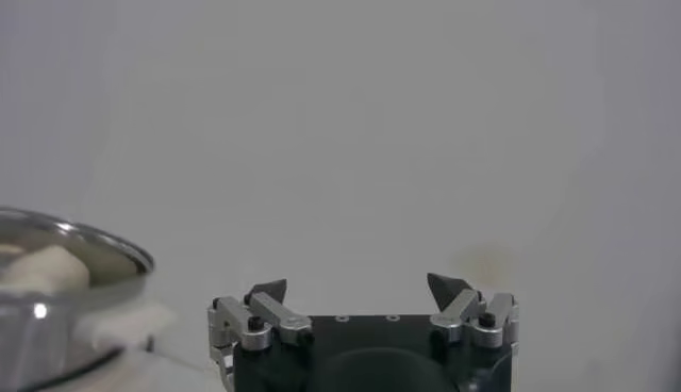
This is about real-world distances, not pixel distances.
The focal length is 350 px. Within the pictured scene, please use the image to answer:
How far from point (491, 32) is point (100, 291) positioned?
2.147 ft

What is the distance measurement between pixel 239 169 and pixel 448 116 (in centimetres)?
38.1

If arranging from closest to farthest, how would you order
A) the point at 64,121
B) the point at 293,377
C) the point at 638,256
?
the point at 293,377, the point at 638,256, the point at 64,121

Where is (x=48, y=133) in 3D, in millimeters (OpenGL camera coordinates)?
(-579, 135, -681)

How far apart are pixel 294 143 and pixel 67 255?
35.8 centimetres

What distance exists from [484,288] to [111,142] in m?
0.74

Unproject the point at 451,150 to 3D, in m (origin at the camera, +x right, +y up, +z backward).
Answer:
(0.184, 0.087, -0.594)

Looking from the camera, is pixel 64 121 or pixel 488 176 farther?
pixel 64 121

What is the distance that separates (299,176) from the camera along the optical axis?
2.011 ft

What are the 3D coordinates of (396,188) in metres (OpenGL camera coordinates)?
(0.091, 0.025, -0.598)

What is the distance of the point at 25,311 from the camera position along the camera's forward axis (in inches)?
9.24

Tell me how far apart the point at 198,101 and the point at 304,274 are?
1.251ft

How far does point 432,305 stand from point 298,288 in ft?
0.75

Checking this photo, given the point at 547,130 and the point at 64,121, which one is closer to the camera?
the point at 547,130

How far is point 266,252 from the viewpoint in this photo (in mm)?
612

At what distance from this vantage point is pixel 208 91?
660mm

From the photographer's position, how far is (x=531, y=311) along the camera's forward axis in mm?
580

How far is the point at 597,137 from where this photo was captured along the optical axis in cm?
58.1

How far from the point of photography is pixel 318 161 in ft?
2.00

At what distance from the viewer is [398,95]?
60.2 centimetres

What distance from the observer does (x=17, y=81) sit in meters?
0.70

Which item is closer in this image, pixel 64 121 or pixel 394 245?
pixel 394 245

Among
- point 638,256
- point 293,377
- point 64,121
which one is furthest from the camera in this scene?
point 64,121
